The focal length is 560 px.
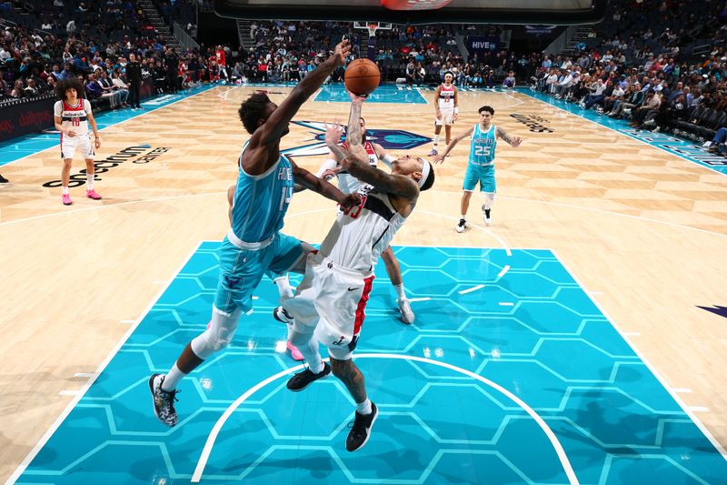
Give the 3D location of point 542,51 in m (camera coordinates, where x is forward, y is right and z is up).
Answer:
(36.31, 11.64, 12.38)

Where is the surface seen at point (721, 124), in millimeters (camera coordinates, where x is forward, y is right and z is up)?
(14742, 9415, 3111)

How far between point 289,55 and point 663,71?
18716mm

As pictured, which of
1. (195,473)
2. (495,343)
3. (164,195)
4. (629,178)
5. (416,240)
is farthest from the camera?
(629,178)

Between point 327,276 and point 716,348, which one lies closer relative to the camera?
point 327,276

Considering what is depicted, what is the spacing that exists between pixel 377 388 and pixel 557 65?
29.6 meters

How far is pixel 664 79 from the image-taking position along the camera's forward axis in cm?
2042

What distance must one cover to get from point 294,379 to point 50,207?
6177 mm

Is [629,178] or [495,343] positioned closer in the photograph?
[495,343]

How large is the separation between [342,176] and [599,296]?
10.2ft

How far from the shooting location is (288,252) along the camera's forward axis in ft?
13.1

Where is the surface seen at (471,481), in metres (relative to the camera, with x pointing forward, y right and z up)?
(3.54, 0.68, -1.51)

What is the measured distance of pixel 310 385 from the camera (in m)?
4.49

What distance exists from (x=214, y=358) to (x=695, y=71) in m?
22.4

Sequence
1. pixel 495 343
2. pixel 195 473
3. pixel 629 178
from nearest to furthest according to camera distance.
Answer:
pixel 195 473, pixel 495 343, pixel 629 178

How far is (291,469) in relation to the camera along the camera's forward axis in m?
3.58

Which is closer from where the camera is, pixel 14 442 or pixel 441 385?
pixel 14 442

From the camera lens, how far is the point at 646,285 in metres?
6.46

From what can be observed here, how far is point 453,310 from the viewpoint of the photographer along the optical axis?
572 centimetres

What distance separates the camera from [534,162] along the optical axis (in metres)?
12.5

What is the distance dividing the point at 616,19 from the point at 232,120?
86.5 ft

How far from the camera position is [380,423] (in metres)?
4.05

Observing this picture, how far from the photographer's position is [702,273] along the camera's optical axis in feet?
22.4
